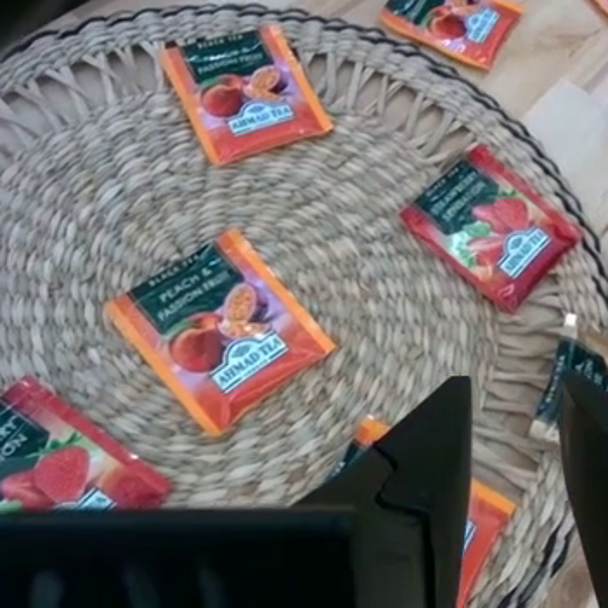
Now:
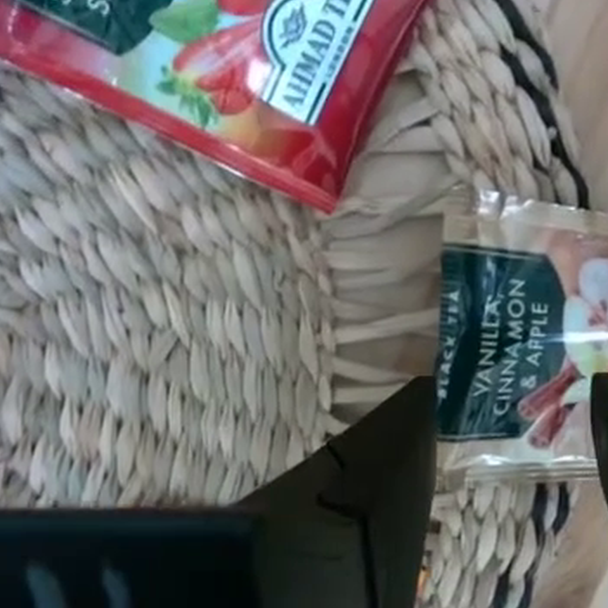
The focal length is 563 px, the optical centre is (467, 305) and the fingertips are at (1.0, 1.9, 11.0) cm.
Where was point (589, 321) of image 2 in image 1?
out of view
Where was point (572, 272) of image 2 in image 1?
out of view
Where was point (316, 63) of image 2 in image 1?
[521, 257]
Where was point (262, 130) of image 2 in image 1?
[492, 275]
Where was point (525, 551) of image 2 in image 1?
[568, 518]
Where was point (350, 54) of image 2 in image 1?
[535, 258]
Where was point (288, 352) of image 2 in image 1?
[471, 374]
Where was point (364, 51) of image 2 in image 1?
[540, 259]
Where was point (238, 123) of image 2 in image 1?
[483, 270]
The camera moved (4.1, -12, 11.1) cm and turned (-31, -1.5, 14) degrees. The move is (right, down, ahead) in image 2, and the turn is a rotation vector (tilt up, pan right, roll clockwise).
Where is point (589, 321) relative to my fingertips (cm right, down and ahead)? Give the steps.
Match in image 1: out of view, so can't triangulate
Estimated depth ≈ 12.9 cm
Right of the camera = (x - centre x) × depth / focal length = (589 - 467) × 12.9 / 563 = 2.8 cm
Down from the camera = (y - centre y) × depth / focal length = (321 - 305) × 12.9 / 563 = 0.4 cm
From the fingertips = (right, down, depth) - fingertips = (2.8, 0.4, 12.9) - (1.0, 1.9, 11.0) = (1.8, -1.5, 1.9) cm
Between the fingers? no
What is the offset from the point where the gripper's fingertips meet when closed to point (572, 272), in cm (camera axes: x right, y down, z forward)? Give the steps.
Match in image 1: out of view, so can't triangulate
Estimated depth ≈ 12.7 cm
Right of the camera = (x - centre x) × depth / focal length = (572 - 467) × 12.7 / 563 = 2.4 cm
Down from the camera = (y - centre y) × depth / focal length = (272 - 305) × 12.7 / 563 = -0.7 cm
From the fingertips = (right, down, depth) - fingertips = (2.4, -0.7, 12.7) - (1.0, 1.9, 11.0) = (1.4, -2.6, 1.7) cm
Between the fingers? no
